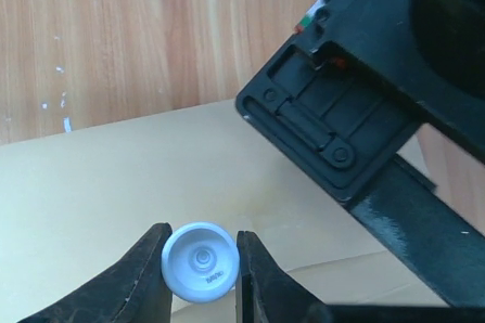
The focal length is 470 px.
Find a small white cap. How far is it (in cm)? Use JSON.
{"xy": [200, 257], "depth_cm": 12.0}
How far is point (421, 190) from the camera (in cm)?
13.7
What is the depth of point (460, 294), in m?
0.129
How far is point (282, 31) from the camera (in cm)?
23.5
